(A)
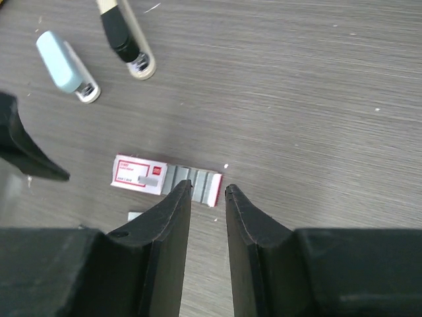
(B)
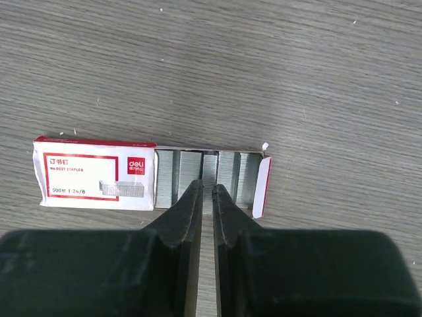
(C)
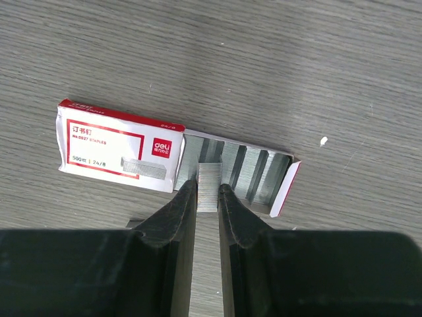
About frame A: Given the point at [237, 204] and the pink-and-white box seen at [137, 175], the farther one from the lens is the pink-and-white box seen at [137, 175].
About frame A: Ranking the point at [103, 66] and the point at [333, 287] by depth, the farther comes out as the point at [103, 66].
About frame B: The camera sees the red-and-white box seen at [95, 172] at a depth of 14.7 cm.
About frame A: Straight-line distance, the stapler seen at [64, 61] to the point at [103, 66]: 5.4 cm.
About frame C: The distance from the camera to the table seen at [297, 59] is 13.2 cm.
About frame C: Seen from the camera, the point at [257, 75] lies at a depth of 13.6 cm.
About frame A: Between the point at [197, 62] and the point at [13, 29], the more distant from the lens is the point at [13, 29].
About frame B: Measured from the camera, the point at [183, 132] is 15.4 cm away.
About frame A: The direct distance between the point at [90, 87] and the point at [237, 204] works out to 31.4 cm.
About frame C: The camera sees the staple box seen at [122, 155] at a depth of 14.4 cm.
